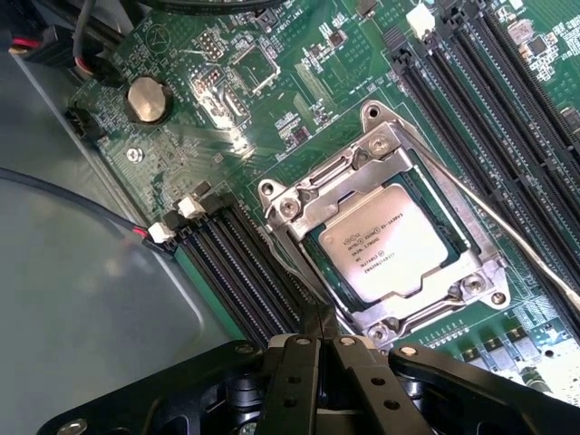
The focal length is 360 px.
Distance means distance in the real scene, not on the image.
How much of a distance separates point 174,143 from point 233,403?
0.391 ft

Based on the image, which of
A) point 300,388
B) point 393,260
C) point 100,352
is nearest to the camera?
point 300,388

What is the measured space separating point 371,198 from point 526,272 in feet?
0.231

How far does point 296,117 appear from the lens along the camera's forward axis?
15.3 cm

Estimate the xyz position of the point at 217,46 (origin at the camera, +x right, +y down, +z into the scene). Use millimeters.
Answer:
(-31, -76, 155)

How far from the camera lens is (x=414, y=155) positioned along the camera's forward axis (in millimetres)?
139

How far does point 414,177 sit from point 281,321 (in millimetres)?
90

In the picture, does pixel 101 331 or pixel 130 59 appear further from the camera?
pixel 130 59

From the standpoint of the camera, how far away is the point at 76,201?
151 mm

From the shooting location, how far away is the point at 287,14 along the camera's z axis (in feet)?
0.477

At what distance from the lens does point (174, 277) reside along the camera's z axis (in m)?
0.175

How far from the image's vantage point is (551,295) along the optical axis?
0.142 meters

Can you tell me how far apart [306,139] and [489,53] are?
0.075 m

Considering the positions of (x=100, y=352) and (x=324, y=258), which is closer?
(x=100, y=352)

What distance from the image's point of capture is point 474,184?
138mm

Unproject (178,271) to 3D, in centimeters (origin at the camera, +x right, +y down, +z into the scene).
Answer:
(-5.5, 2.5, 17.7)

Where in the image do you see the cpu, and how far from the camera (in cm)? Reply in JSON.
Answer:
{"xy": [390, 243], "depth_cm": 14.6}

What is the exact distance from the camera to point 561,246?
0.447 feet
